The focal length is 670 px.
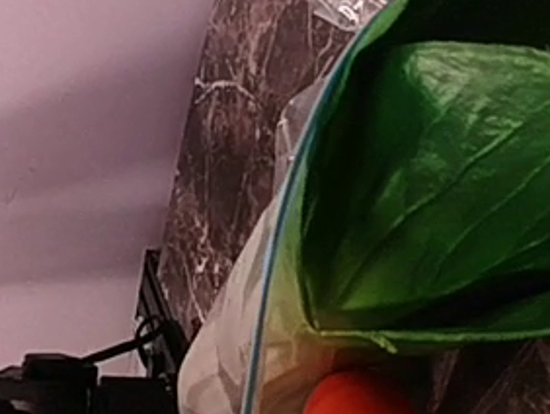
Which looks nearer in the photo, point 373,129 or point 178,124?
point 373,129

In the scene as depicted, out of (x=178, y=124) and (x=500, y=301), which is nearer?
(x=500, y=301)

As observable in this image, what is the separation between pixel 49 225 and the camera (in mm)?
635

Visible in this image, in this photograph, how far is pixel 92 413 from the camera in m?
0.456

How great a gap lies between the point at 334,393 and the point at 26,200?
55.6cm

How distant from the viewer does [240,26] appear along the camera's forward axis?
0.481 metres

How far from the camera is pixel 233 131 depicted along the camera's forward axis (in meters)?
0.467

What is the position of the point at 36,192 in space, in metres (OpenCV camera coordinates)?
(-0.231, -0.014, 0.618)

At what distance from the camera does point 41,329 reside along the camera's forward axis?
2.222ft

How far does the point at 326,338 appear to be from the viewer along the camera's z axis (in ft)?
0.403

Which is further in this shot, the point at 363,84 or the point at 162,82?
the point at 162,82

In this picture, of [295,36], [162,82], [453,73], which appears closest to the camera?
[453,73]

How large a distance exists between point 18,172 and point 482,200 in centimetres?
57.2

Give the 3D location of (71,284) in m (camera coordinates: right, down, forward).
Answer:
(-0.211, 0.078, 0.666)

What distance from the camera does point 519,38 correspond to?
121 mm

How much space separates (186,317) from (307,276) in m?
0.427

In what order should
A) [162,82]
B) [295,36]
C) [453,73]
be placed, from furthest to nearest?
1. [162,82]
2. [295,36]
3. [453,73]

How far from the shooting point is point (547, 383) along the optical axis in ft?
0.547

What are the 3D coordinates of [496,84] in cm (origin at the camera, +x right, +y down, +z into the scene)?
(3.6, -2.0, 10.3)

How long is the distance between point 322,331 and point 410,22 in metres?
0.059

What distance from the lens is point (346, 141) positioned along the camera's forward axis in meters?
0.118

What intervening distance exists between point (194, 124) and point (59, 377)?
0.237 m

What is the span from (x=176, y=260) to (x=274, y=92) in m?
0.224
